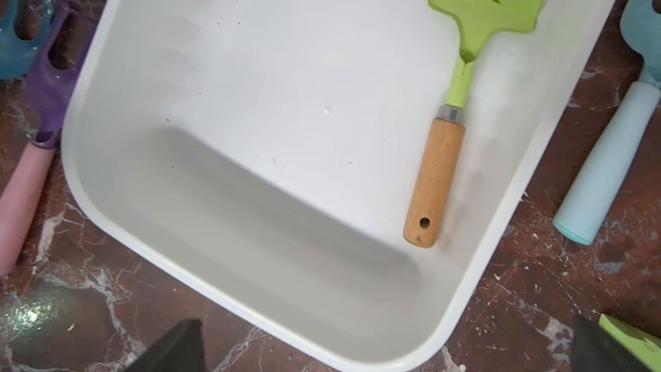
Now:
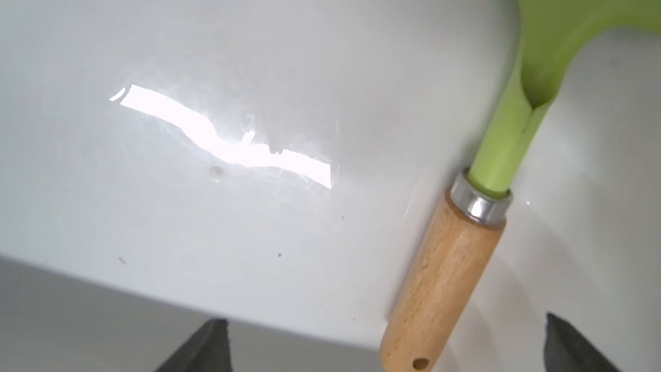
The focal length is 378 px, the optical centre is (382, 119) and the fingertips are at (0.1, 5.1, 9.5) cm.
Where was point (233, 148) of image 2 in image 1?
[336, 97]
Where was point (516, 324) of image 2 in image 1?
[476, 190]
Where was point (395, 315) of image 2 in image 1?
[412, 202]
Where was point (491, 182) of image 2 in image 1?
[453, 101]
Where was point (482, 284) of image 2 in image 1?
[459, 174]
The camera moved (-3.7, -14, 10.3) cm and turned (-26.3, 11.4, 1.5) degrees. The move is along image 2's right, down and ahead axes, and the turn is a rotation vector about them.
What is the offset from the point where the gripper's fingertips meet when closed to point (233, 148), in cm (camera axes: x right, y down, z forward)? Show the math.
Same point in image 1: (336, 97)
Lens distortion: small
Without the rotation = (336, 97) rotated by (26.3, -11.4, -1.5) degrees = (239, -100)
Disparity in y = -100 − 148 = -248 px
Pixels from centre = -100 − 119 = -219 px
Depth = (focal length × move down − pixels from centre × move ahead) ÷ disparity = (378 × (-14) − (-219) × 10.3) ÷ (-248) = (-5292 − (-2255.7)) ÷ (-248) = -3036.3 ÷ (-248) = 12.2 cm
Right of the camera = (x − centre x) × depth ÷ focal length = (233 − 382) × 12.2 ÷ 378 = -4.8 cm
Down from the camera = (y − centre y) × depth ÷ focal length = (148 − 119) × 12.2 ÷ 378 = 0.9 cm
Offset = (right, down, depth) − fingertips = (-4.8, 0.9, 12.2) − (0.1, 5.1, 9.5) = (-4.9, -4.2, 2.7) cm
Would closing now pinch that exact spot? no
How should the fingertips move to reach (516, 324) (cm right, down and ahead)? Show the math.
Same point in image 1: (476, 190)
Lens distortion: small
Without the rotation = (476, 190) rotated by (26.3, -11.4, -1.5) degrees = (398, 11)
Disparity in y = 11 − 324 = -313 px
Pixels from centre = 11 − 119 = -108 px
Depth = (focal length × move down − pixels from centre × move ahead) ÷ disparity = (378 × (-14) − (-108) × 10.3) ÷ (-313) = (-5292 − (-1112.4)) ÷ (-313) = -4179.6 ÷ (-313) = 13.4 cm
Right of the camera ≈ 4.7 cm
Down from the camera ≈ 6.8 cm
Offset = (right, down, depth) − fingertips = (4.7, 6.8, 13.4) − (0.1, 5.1, 9.5) = (4.6, 1.7, 3.9) cm
Would closing now pinch that exact spot? no
